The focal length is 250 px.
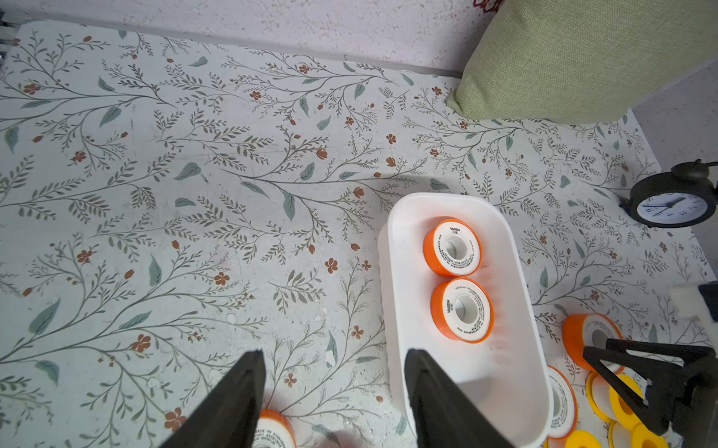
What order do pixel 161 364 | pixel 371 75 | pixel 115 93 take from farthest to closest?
pixel 371 75 → pixel 115 93 → pixel 161 364

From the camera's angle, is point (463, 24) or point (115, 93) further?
point (463, 24)

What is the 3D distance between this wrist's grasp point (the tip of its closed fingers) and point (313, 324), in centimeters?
20.1

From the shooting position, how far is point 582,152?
47.0 cm

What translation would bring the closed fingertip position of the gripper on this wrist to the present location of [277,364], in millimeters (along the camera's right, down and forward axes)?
(-68, 90, 170)

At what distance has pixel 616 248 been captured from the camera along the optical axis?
416mm

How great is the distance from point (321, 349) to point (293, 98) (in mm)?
321

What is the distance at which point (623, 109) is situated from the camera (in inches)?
17.22

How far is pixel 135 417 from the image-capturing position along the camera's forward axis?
229 mm

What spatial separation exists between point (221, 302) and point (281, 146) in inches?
7.76

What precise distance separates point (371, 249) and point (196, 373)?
224 mm

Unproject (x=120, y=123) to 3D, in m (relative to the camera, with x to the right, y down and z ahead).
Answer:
(-0.269, -0.113, 0.307)

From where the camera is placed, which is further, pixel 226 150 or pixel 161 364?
pixel 226 150

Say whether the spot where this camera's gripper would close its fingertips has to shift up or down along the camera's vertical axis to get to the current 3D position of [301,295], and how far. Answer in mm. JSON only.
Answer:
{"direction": "down", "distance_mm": 29}

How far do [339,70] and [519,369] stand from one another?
0.456 metres

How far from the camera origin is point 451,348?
0.303 m

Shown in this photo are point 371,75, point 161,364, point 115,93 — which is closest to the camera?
point 161,364

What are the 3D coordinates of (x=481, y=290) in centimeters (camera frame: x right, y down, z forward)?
(17.2, 7.9, 30.7)

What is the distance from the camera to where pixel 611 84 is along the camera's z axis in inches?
14.49

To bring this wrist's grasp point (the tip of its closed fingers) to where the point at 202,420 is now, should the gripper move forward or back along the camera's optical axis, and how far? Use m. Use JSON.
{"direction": "back", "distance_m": 0.033}

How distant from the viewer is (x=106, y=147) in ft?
0.968

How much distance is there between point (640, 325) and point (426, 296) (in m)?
0.352

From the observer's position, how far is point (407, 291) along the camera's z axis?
1.028 ft

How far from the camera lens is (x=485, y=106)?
40.8 centimetres

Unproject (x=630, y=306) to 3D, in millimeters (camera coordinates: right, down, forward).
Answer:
(442, 121, 383)

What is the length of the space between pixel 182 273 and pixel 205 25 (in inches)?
13.74
